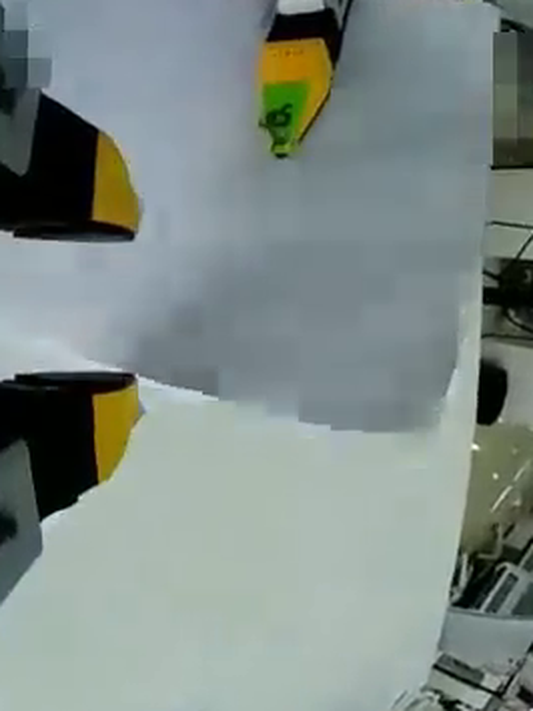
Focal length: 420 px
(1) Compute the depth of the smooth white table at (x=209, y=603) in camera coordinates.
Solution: 0.282 metres
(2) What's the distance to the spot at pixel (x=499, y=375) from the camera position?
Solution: 1.792 metres
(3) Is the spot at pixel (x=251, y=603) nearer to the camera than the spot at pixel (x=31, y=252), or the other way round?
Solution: the spot at pixel (x=31, y=252)
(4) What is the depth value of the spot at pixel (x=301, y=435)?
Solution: 0.304 metres
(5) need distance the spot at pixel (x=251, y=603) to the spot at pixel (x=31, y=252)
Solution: 0.301 metres
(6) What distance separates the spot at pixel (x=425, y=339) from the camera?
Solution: 0.135 metres
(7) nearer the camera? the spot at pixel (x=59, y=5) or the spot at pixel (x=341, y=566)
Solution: the spot at pixel (x=59, y=5)
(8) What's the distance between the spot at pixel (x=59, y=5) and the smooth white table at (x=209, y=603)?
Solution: 0.392 metres
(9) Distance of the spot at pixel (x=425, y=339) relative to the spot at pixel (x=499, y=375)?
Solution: 1.965 metres
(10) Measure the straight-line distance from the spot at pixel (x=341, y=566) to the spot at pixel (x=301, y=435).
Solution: 0.171 metres
